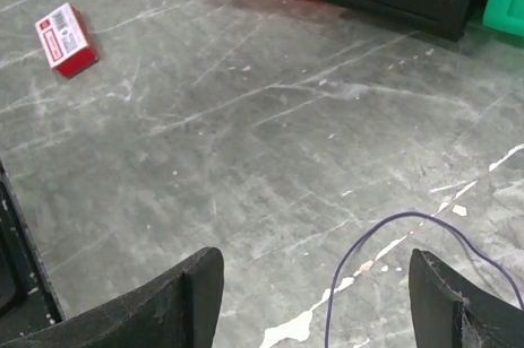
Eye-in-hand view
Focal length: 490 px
If x were measured leftward from the right edge, which of the small red box near x=62, y=34 and the image centre would have the higher x, the centre or the object?
Answer:
The object.
If someone blew on the small red box near x=62, y=34 from the side facing the middle of the photo, which way would it drift in the image, right or left?
Answer:
Left.
